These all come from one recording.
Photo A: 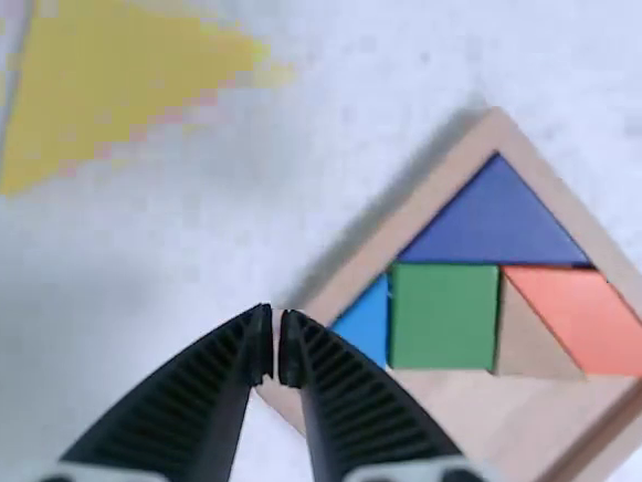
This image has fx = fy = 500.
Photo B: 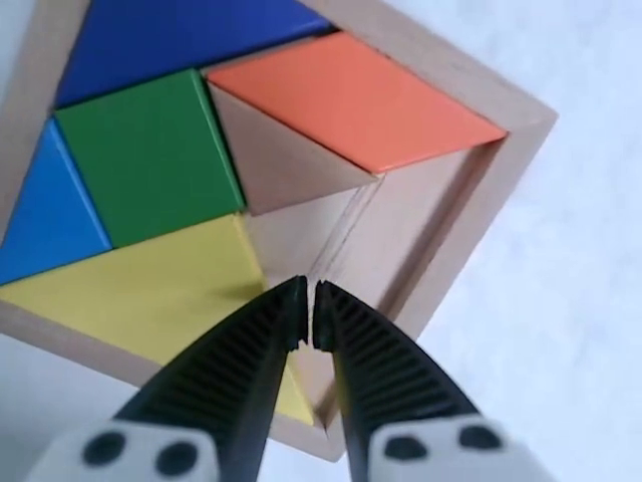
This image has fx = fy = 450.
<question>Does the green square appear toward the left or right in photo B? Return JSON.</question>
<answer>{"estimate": "left"}</answer>
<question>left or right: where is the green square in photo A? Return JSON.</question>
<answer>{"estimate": "right"}</answer>
